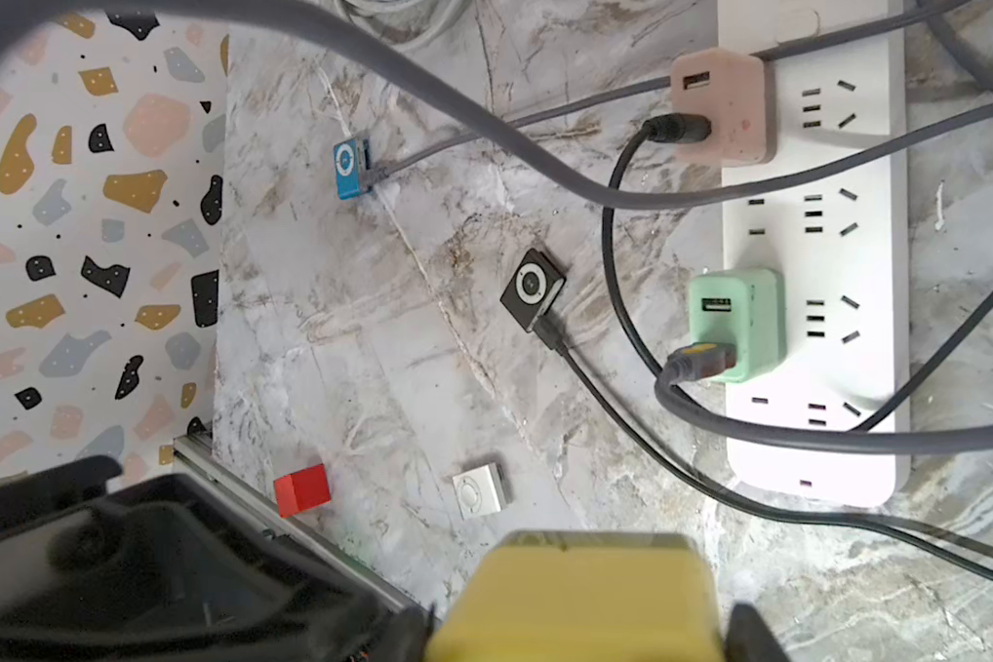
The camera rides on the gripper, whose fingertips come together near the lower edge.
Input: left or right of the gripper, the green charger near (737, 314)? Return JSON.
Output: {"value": "right"}
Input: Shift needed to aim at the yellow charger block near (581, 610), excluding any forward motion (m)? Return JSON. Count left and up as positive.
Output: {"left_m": 0.000, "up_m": 0.013}
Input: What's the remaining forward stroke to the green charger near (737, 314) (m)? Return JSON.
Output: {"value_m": 0.159}
